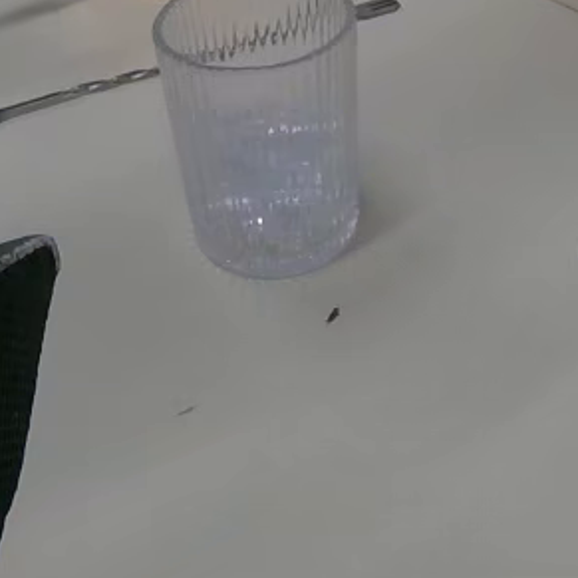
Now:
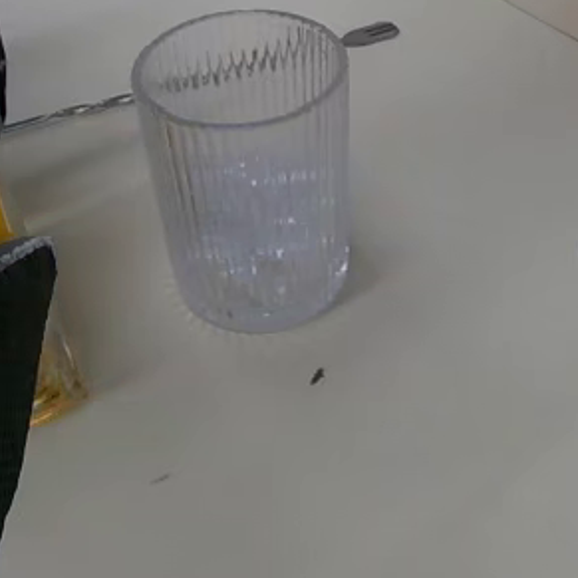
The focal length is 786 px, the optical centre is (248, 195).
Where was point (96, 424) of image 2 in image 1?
[125, 362]
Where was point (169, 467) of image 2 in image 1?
[197, 397]
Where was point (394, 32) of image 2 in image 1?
[395, 7]
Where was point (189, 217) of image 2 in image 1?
[209, 163]
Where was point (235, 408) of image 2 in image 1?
[257, 344]
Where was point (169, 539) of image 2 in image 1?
[200, 459]
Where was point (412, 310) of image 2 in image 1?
[421, 253]
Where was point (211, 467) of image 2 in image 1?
[236, 396]
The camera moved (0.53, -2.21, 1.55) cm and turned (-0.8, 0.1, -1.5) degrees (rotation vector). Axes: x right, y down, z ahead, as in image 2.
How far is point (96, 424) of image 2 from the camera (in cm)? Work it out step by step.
In image 1: (125, 362)
Lens distortion: small
With the camera's turn undone = (125, 362) rotated by (0.8, -0.1, 1.5) degrees = (120, 347)
Disparity in y = 347 - 424 = -77 px
Pixels from centre = 347 - 195 = 152 px
Depth = (focal length * move down - pixels from centre * move ahead) / disparity = (786 * (-2.21) - 152 * 1.55) / (-77) = (-1737.06 - 235.6) / (-77) = -1972.66 / (-77) = 25.6 cm
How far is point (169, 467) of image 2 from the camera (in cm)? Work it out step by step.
In image 1: (197, 397)
Lens distortion: small
With the camera's turn undone = (197, 397) rotated by (0.8, -0.1, 1.5) degrees = (191, 384)
Disparity in y = 384 - 467 = -83 px
Pixels from centre = 384 - 195 = 189 px
Depth = (focal length * move down - pixels from centre * move ahead) / disparity = (786 * (-2.21) - 189 * 1.55) / (-83) = (-1737.06 - 292.95) / (-83) = -2030.01 / (-83) = 24.5 cm
